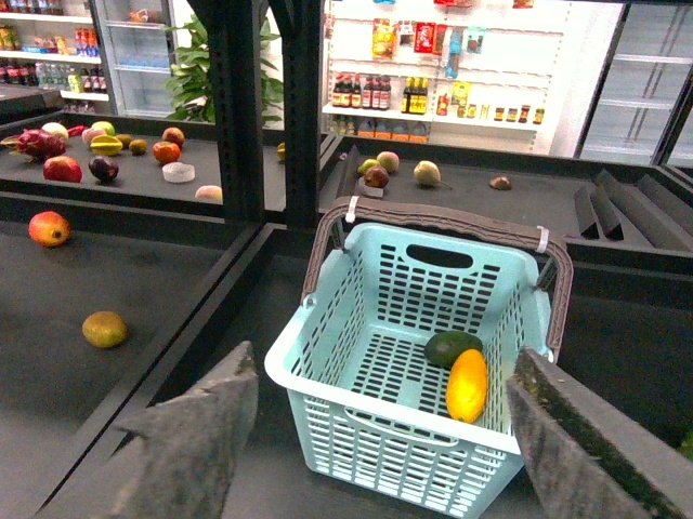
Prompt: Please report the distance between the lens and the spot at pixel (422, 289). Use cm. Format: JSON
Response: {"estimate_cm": 71}

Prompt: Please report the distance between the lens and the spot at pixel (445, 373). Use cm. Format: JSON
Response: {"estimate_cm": 68}

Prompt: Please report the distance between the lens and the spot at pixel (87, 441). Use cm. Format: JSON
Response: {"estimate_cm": 49}

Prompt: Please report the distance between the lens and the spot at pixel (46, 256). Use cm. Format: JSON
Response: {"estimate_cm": 95}

